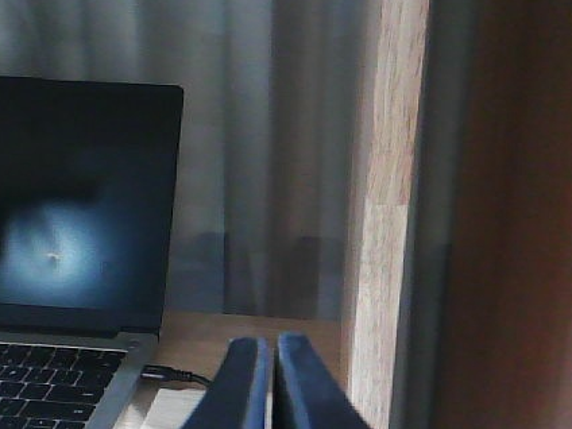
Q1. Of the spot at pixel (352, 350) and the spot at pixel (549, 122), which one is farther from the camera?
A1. the spot at pixel (549, 122)

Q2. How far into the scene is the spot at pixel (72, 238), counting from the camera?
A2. around 555 mm

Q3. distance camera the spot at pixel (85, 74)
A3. around 650 mm

